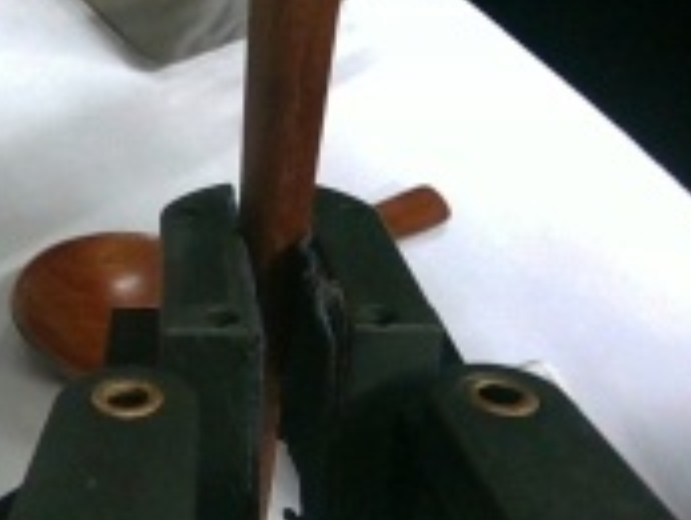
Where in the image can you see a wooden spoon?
(97, 294)

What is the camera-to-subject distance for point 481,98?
0.410m

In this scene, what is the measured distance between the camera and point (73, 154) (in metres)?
0.237

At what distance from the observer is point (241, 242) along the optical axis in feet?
0.308

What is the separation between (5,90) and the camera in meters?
0.236

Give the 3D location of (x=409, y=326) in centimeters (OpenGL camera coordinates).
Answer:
(0.5, -0.6, -7.9)

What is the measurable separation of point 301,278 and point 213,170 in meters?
0.181

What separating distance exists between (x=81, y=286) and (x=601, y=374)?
0.200 metres

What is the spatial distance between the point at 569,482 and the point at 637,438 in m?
0.259

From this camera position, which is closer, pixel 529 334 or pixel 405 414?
pixel 405 414

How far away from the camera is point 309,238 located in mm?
95

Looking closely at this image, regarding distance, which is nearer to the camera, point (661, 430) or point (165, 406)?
point (165, 406)

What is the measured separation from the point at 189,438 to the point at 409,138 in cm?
29.4

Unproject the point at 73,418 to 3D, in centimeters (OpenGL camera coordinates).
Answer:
(-2.1, -1.2, -6.6)

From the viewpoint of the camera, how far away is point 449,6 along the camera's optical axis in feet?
1.511

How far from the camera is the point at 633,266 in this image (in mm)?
389

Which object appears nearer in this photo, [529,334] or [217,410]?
[217,410]

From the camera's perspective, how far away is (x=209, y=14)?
0.278 m
